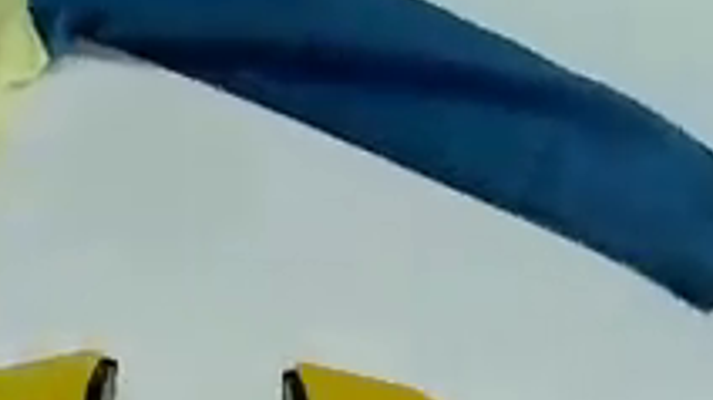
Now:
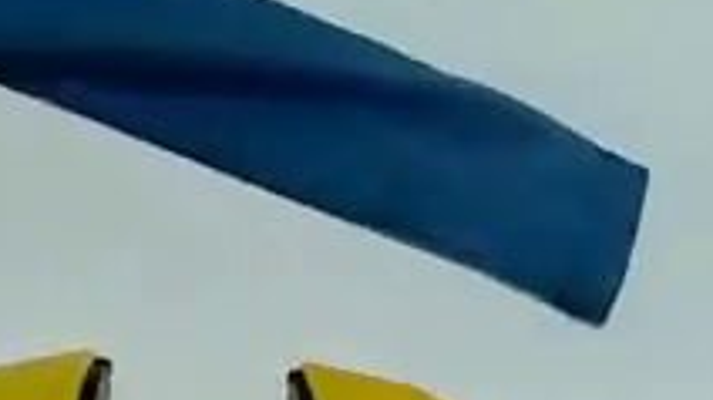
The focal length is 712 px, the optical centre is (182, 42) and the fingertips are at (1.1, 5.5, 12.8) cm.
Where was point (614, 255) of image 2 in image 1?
out of view
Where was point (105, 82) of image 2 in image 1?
[274, 72]
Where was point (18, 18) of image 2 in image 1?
[184, 6]
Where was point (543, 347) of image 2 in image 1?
[656, 336]
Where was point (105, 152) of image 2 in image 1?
[280, 143]
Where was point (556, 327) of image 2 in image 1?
[673, 314]
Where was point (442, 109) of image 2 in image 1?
[568, 106]
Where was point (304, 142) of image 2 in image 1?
[451, 135]
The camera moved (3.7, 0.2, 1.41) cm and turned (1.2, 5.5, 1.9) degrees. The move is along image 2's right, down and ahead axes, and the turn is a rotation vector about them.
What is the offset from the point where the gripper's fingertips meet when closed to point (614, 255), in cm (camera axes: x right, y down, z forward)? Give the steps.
In image 1: out of view, so can't triangulate
Depth by eye: about 21.9 cm
Right of the camera: about 15.9 cm
Down from the camera: about 7.9 cm
Offset = (right, down, depth) - fingertips = (15.9, 7.9, 21.9) - (1.1, 5.5, 12.8) = (14.8, 2.4, 9.1) cm
Between the fingers? no
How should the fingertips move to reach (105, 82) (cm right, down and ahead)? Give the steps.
In image 1: (274, 72)
Lens distortion: small
With the camera's turn undone = (274, 72) rotated by (-1.2, -5.5, -1.9) degrees = (206, 85)
Disparity in x = 206 - 105 = 101 px
Pixels from centre = 206 - 182 = 24 px
Depth = (focal length * move right - pixels from centre * move ahead) / disparity = (712 * 3.7 - 24 * 1.41) / 101 = (2634.4 - 33.84) / 101 = 2600.56 / 101 = 25.7 cm
Right of the camera = (x - centre x) * depth / focal length = (105 - 182) * 25.7 / 712 = -2.8 cm
Down from the camera = (y - centre y) * depth / focal length = (82 - 42) * 25.7 / 712 = 1.4 cm
Offset = (right, down, depth) - fingertips = (-2.8, 1.4, 25.7) - (1.1, 5.5, 12.8) = (-3.9, -4.1, 12.9) cm
Between the fingers? no
